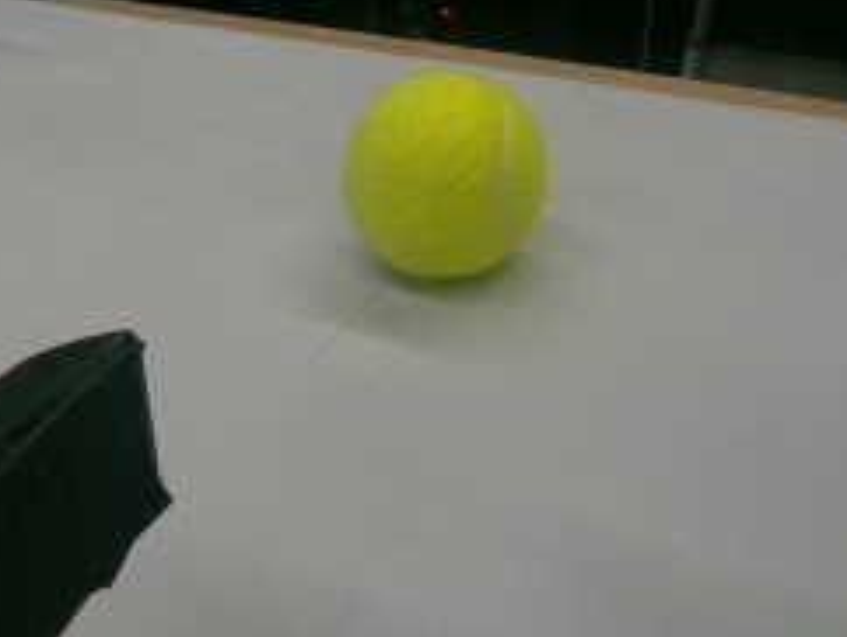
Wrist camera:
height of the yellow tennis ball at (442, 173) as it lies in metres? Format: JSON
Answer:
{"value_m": 0.064}
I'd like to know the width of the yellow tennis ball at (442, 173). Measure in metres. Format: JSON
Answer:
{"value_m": 0.063}
